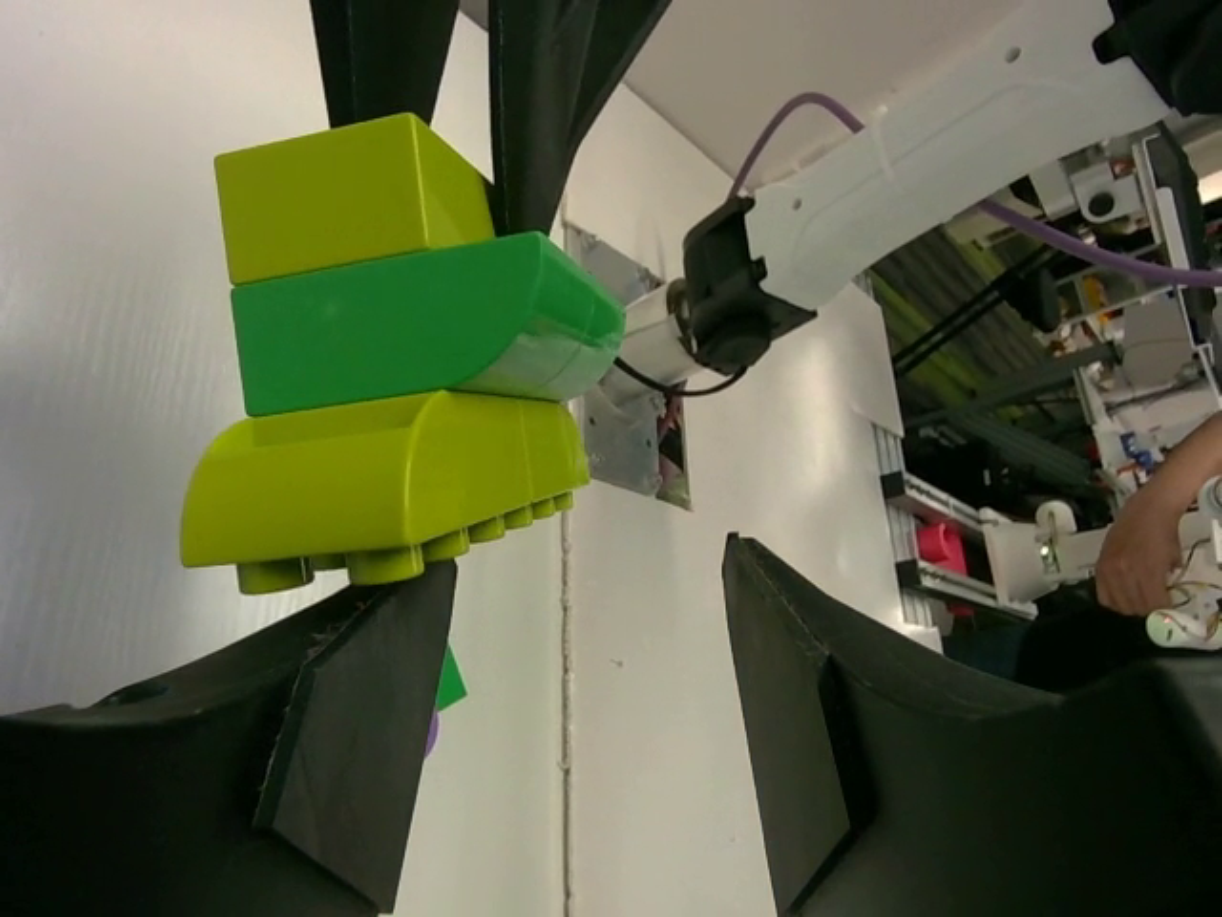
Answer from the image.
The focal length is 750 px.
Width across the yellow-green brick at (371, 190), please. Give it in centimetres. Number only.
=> 1.8
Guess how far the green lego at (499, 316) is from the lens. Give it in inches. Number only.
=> 4.0
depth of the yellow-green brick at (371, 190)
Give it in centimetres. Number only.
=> 10.3
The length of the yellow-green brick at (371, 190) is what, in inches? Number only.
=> 1.5
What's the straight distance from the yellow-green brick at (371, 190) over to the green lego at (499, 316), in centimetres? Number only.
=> 2.5
